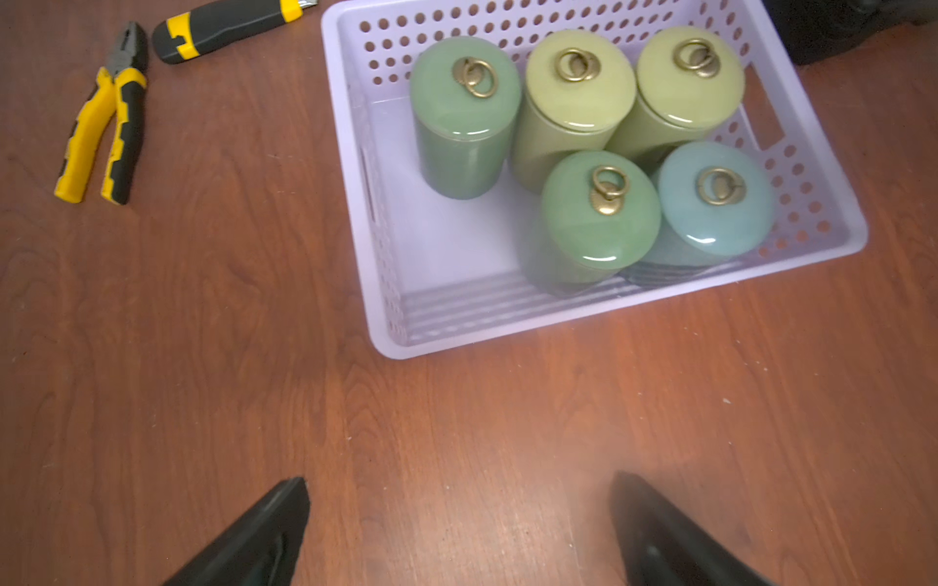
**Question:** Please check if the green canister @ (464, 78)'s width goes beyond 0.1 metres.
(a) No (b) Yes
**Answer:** (a)

